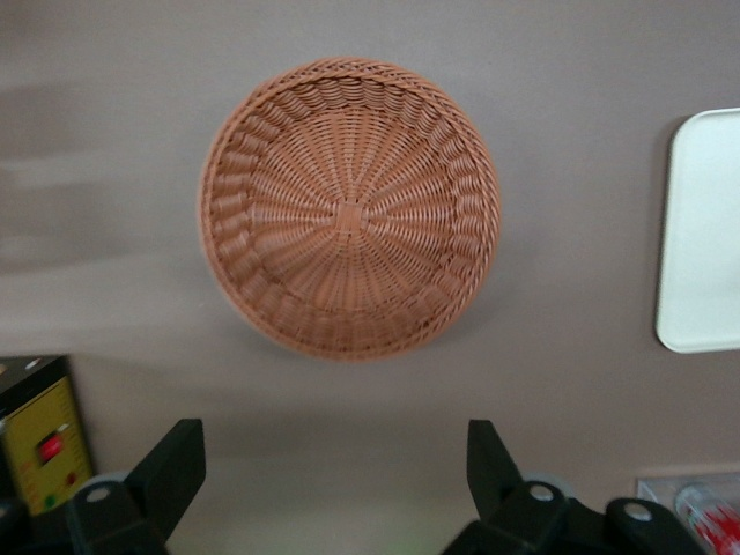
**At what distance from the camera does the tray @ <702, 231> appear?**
492 millimetres

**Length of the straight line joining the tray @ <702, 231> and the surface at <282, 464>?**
564 millimetres

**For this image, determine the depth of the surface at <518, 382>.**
540 millimetres

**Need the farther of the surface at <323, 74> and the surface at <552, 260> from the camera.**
the surface at <552, 260>

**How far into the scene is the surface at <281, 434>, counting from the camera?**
558 millimetres

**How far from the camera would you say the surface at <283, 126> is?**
451 millimetres

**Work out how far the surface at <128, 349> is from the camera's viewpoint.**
528 millimetres

